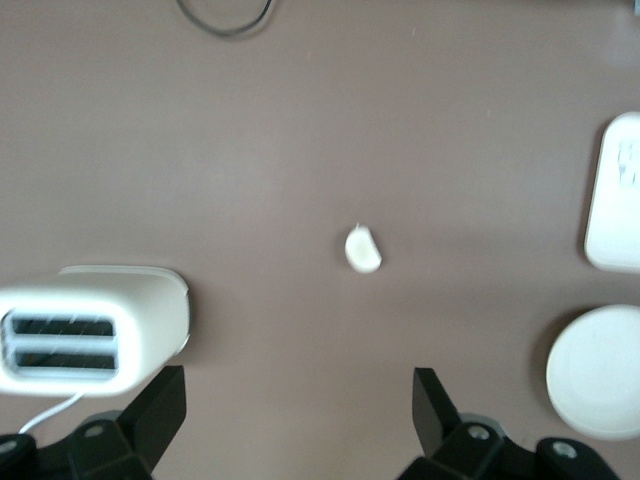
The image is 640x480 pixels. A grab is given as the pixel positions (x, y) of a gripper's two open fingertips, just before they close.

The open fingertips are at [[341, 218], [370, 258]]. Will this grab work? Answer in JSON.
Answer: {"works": false, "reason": "finger_hits_object"}

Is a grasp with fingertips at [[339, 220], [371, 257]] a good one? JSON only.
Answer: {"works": false, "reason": "finger_hits_object"}

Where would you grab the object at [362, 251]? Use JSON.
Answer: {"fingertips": [[342, 258], [378, 240]]}

